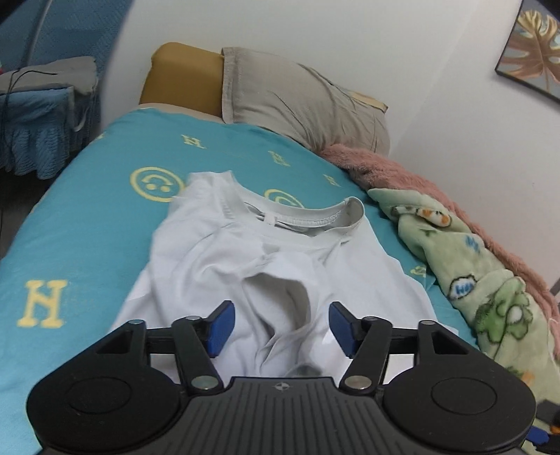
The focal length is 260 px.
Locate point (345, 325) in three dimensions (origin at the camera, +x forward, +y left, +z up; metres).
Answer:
(0.109, -0.028, -0.036)

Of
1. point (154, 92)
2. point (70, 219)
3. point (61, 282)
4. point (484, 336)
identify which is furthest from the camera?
point (154, 92)

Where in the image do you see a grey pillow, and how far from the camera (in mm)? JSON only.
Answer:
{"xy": [301, 102], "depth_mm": 694}

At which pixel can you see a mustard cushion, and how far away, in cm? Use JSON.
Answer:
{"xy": [182, 77], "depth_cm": 61.4}

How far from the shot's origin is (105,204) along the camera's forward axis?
0.238 m

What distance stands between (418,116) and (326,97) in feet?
2.092

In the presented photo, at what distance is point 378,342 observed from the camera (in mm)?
80

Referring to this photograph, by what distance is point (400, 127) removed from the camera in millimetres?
1082

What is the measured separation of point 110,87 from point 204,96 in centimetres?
42.3

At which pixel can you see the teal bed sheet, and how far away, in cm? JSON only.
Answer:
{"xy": [88, 224], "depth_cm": 20.8}

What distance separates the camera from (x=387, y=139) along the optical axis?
92.2cm

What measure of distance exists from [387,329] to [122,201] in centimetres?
28.6

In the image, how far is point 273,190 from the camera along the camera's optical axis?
17.34 inches

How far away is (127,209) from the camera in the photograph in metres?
0.248

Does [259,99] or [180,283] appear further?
[259,99]

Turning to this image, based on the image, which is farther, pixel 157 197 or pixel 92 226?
pixel 157 197

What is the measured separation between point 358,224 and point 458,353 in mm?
295

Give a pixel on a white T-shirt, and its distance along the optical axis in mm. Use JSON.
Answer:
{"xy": [224, 256], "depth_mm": 196}

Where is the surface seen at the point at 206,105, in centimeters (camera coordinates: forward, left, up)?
(67.0, 22.2, 40.6)

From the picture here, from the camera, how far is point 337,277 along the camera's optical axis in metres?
0.298

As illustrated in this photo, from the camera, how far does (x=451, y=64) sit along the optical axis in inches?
32.94
